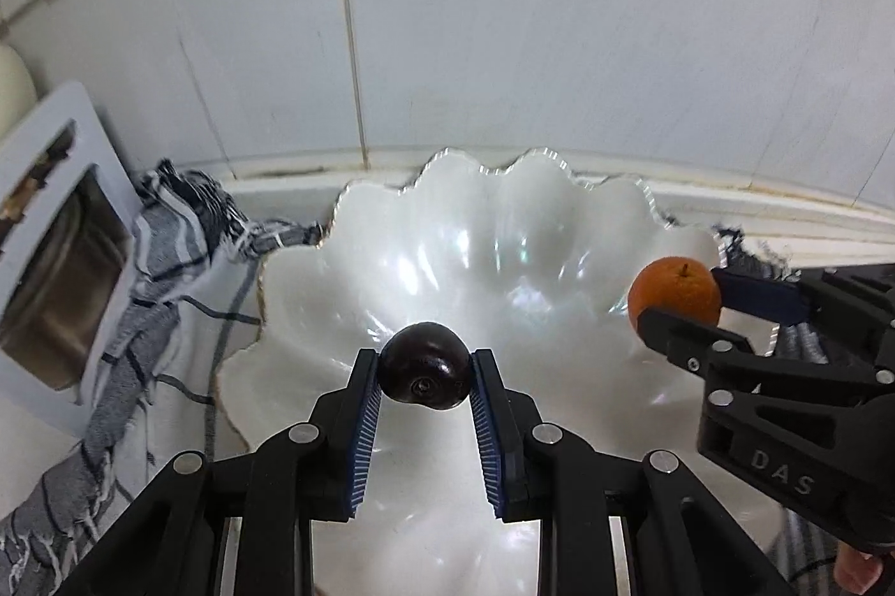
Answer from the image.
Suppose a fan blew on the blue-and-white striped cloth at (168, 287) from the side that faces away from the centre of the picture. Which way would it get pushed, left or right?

Right.

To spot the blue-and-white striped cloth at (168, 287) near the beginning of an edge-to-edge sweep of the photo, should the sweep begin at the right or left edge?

Left.

